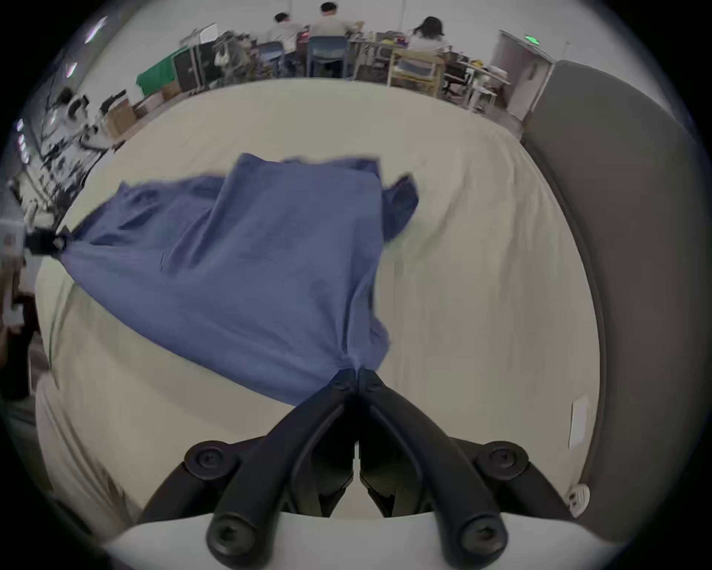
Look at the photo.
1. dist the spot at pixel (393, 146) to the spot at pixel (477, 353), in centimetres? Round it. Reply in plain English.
The real-world distance between the spot at pixel (393, 146) and the spot at pixel (477, 353) is approximately 39 cm.
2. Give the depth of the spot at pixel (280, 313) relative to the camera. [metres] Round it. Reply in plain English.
The spot at pixel (280, 313) has a depth from the camera of 0.15 m.
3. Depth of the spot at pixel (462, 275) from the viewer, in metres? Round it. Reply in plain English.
The spot at pixel (462, 275) sits 0.24 m from the camera.
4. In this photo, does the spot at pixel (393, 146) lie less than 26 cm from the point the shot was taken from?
Nope
